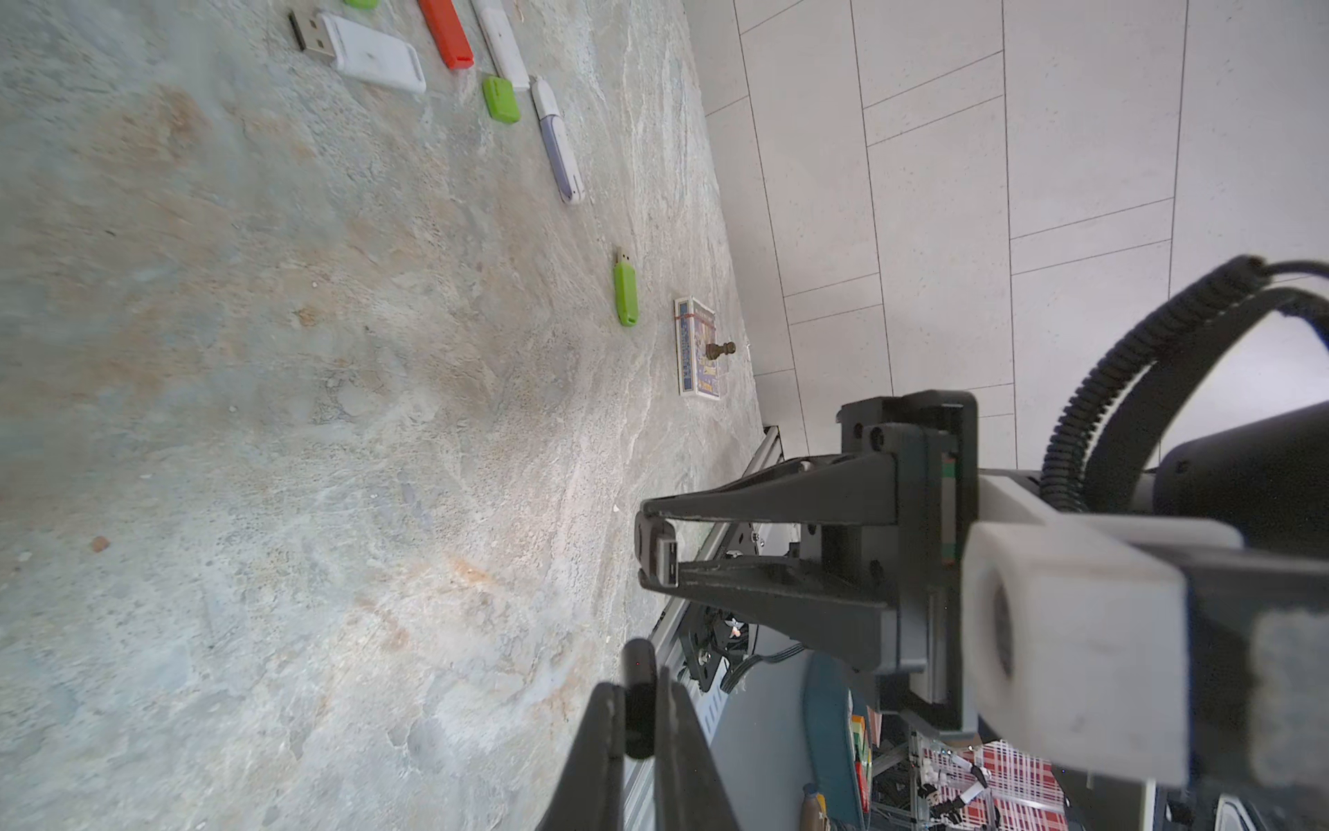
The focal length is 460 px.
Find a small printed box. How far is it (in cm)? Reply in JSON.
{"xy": [694, 318], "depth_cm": 43.1}
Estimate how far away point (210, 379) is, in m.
0.14
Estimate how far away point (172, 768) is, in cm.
12.9
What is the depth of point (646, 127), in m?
0.42
